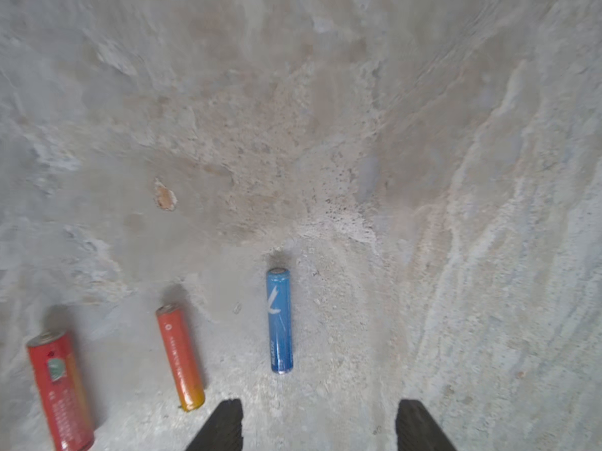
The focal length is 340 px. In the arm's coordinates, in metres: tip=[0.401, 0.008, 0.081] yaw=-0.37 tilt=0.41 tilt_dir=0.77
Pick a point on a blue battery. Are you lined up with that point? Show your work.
Blue battery: at (277, 276)
Spot straight below the gripper: (295, 321)
Error right in the picture: about -0.008 m
Error up in the picture: about 0.021 m
Picture right, in the arm's axes = (cos(yaw), sin(yaw)) = (cos(-0.37), sin(-0.37)) = (0.932, -0.362)
Picture up, in the arm's axes = (-sin(yaw), cos(yaw)) = (0.362, 0.932)
Move = error right * picture right + error up * picture up = -0.008 * (0.932, -0.362) + 0.021 * (0.362, 0.932) = (0.000, 0.022) m
Goal = tip + move = (0.401, 0.008) + (0.000, 0.022) = (0.401, 0.030) m
Length of the move = sqrt(0.000^2 + 0.022^2) = 0.022 m
Lined up (within 0.02 m)? 0.022 >= 0.02, so no
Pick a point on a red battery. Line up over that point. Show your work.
Red battery: at (51, 348)
Spot straight below the gripper: (295, 321)
Error right in the picture: about -0.097 m
Error up in the picture: about 0.000 m
Picture right, in the arm's axes = (cos(yaw), sin(yaw)) = (cos(-0.37), sin(-0.37)) = (0.932, -0.362)
Picture up, in the arm's axes = (-sin(yaw), cos(yaw)) = (0.362, 0.932)
Move = error right * picture right + error up * picture up = -0.097 * (0.932, -0.362) + 0.000 * (0.362, 0.932) = (-0.090, 0.035) m
Goal = tip + move = (0.401, 0.008) + (-0.090, 0.035) = (0.311, 0.043) m
Length of the move = sqrt((-0.090)^2 + 0.035^2) = 0.097 m
Lined up to begin with (within 0.02 m)? 0.097 >= 0.02, so no
